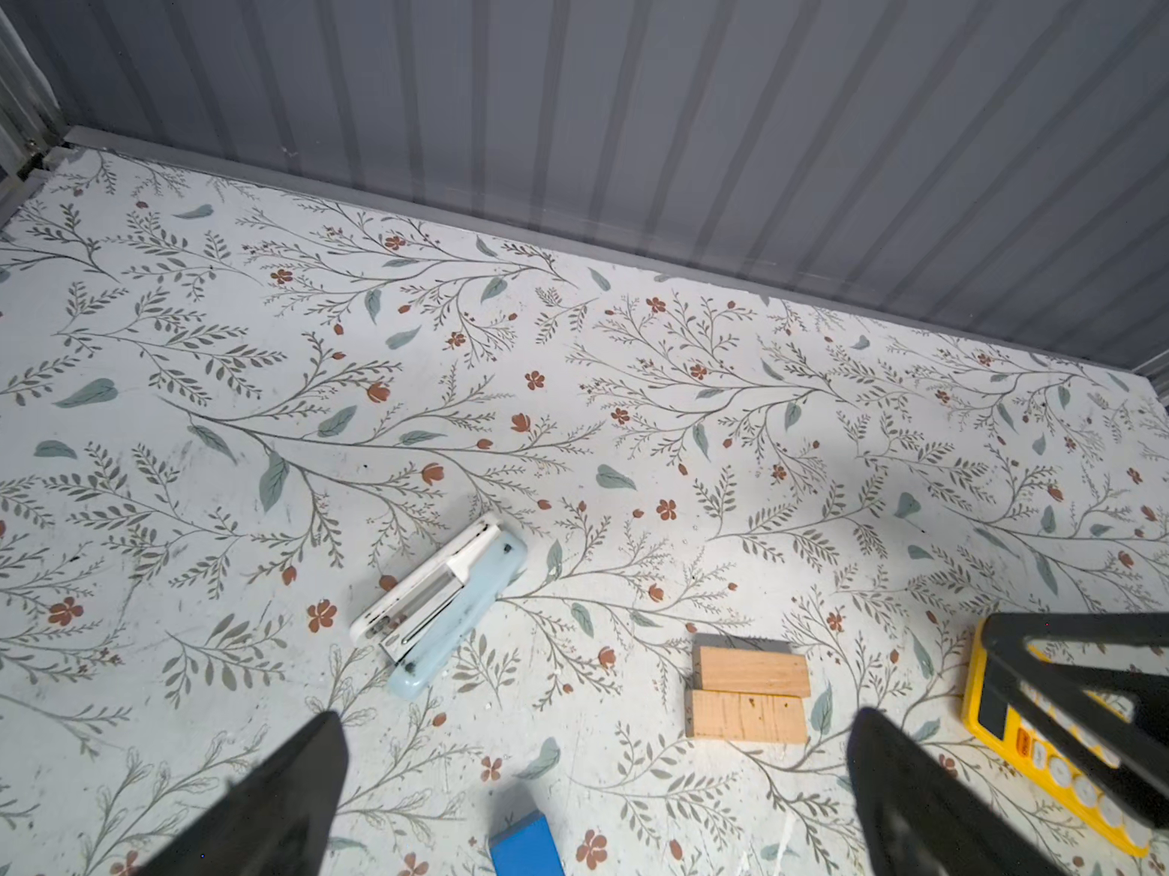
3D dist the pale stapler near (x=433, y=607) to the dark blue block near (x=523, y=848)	121 mm
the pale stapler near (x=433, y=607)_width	45 mm
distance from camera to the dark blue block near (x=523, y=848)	246 mm
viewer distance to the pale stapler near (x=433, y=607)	290 mm
